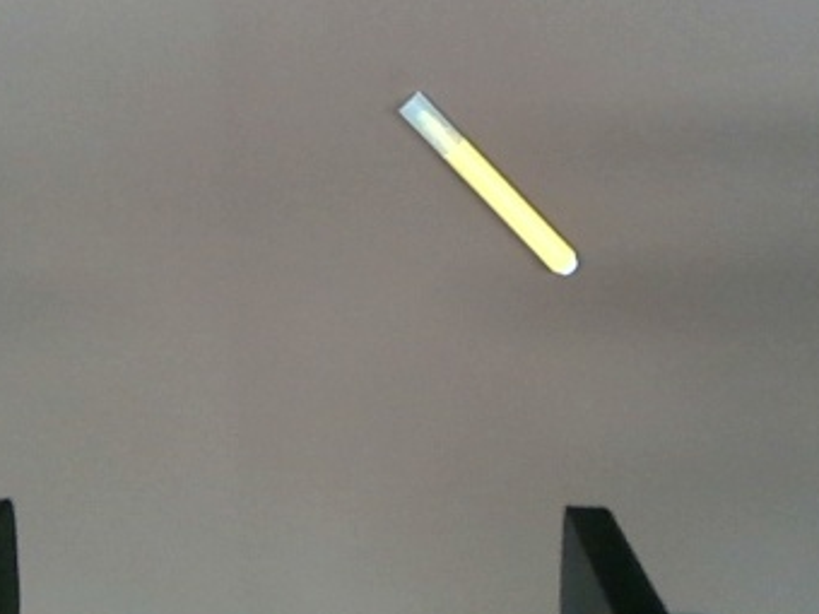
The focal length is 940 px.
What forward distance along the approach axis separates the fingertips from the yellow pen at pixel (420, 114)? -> 349 mm ahead.
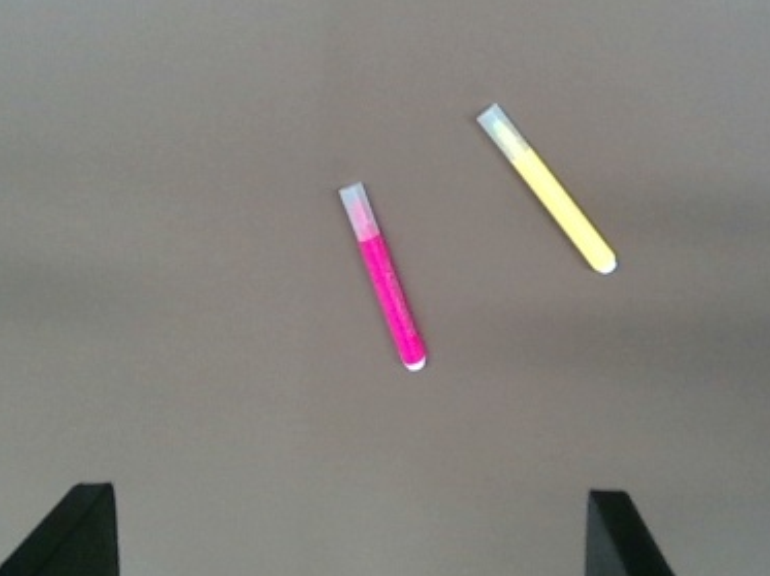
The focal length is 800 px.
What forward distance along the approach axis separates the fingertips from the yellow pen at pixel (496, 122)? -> 345 mm ahead.
